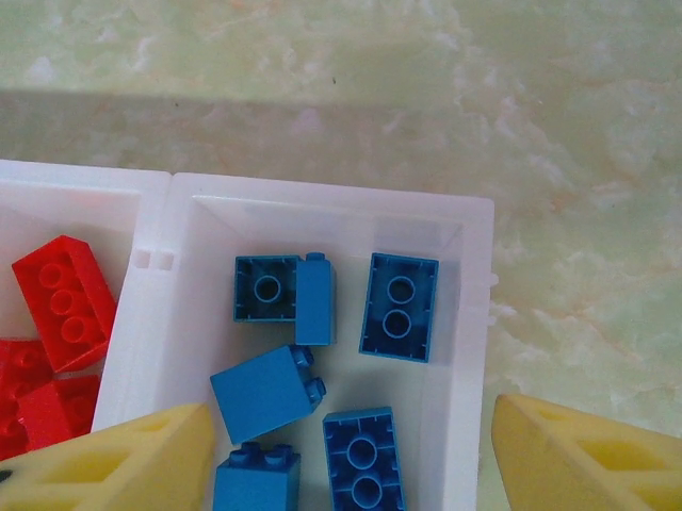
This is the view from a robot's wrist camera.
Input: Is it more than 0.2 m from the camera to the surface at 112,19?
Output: yep
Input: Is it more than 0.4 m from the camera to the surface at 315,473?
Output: nope
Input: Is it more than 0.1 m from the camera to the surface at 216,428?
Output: yep
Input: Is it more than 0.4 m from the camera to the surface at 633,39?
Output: nope
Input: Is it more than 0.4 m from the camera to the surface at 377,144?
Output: nope
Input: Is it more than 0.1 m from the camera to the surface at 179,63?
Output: yep
